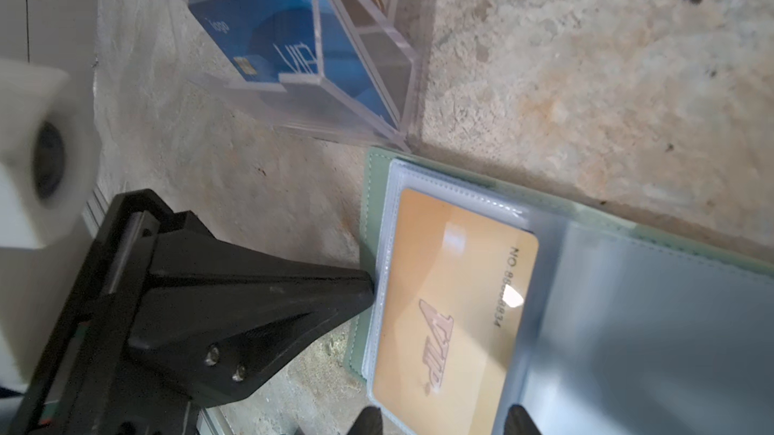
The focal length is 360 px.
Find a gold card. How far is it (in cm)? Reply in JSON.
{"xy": [463, 259], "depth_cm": 11.9}
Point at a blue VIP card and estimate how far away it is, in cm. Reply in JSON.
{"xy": [255, 15], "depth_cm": 12.9}
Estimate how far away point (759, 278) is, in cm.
8.3
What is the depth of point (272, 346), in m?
0.160
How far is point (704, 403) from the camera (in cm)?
9.0
